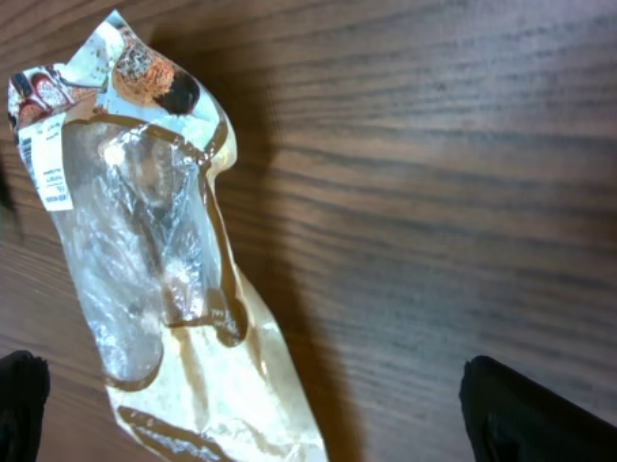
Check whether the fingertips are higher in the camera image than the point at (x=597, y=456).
yes

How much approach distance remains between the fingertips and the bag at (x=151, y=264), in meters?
0.079 m

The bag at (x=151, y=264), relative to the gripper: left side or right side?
left

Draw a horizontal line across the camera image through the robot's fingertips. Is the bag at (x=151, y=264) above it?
yes

